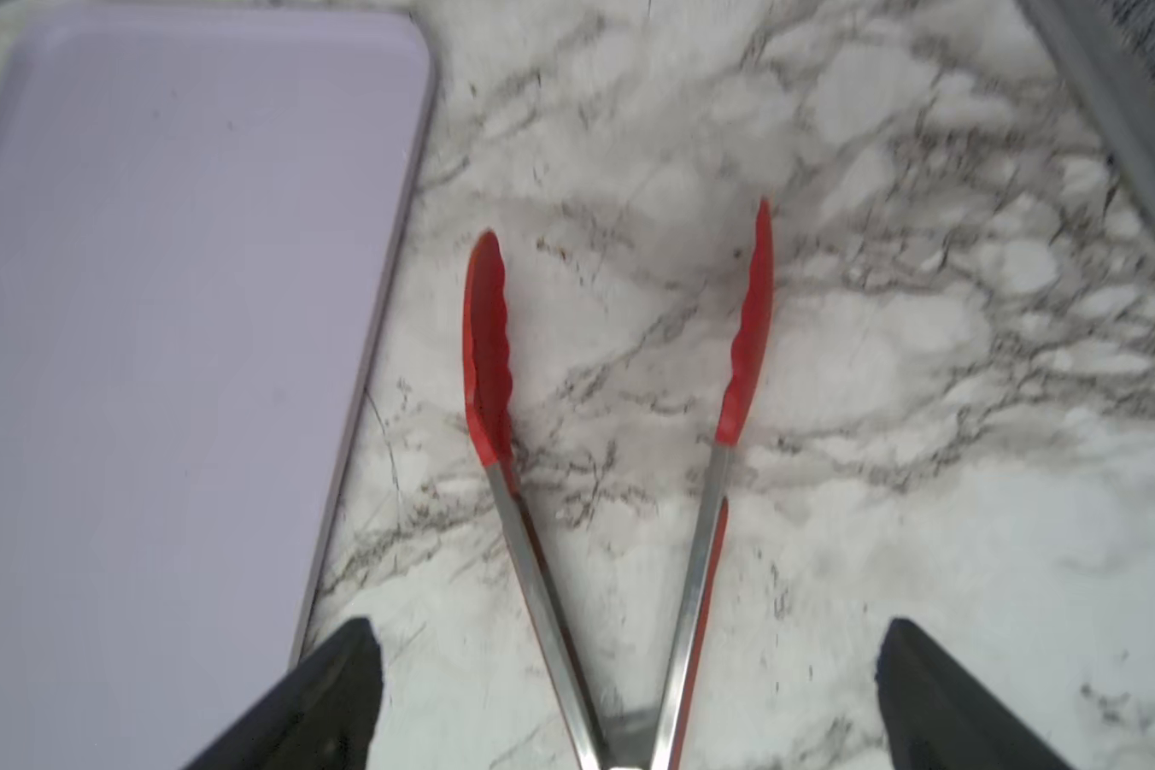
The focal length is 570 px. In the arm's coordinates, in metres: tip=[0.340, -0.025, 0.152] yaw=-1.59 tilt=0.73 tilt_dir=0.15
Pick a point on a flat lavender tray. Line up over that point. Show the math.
Flat lavender tray: at (128, 331)
Spot straight below the gripper: (679, 555)
Error right in the picture ≈ -0.274 m
Error up in the picture ≈ 0.097 m
Picture right, in the arm's axes = (cos(yaw), sin(yaw)) = (cos(-1.59), sin(-1.59)) = (-0.019, -1.000)
Picture up, in the arm's axes = (-sin(yaw), cos(yaw)) = (1.000, -0.019)
Move = error right × picture right + error up × picture up = -0.274 × (-0.019, -1.000) + 0.097 × (1.000, -0.019) = (0.102, 0.272) m
New position = tip + move = (0.340, -0.025) + (0.102, 0.272) = (0.442, 0.247) m
Length of the move = √(0.102² + 0.272²) = 0.290 m
Lined up already (within 0.02 m)? 0.290 ≥ 0.02, so no
